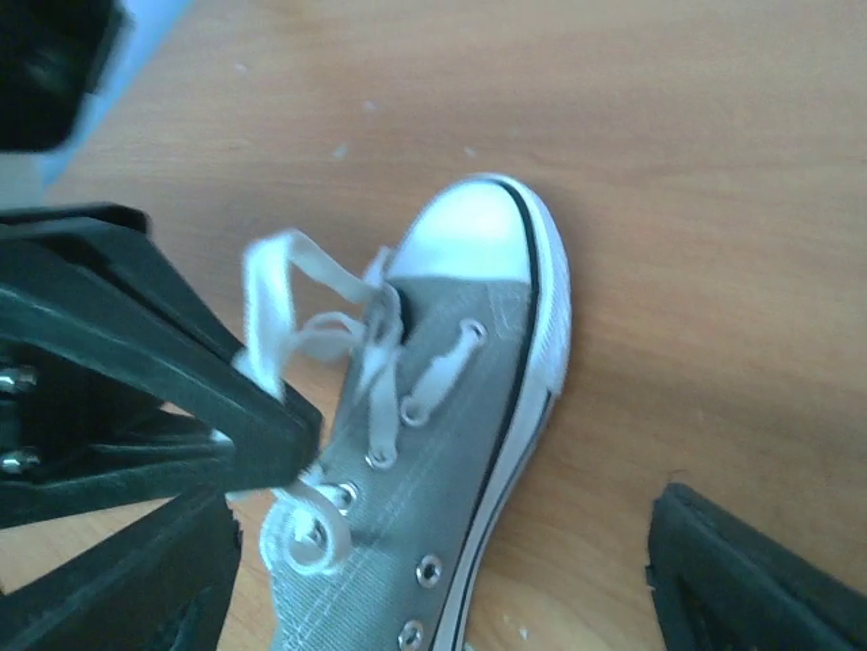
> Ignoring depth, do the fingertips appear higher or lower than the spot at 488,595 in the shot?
higher
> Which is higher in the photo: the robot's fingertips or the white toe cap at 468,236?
the white toe cap at 468,236
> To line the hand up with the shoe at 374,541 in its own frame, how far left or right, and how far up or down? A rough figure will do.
left: 2 centimeters, then down: 5 centimeters
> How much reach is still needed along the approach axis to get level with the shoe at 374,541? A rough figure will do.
approximately 3 centimeters
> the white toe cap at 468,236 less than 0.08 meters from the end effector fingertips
no
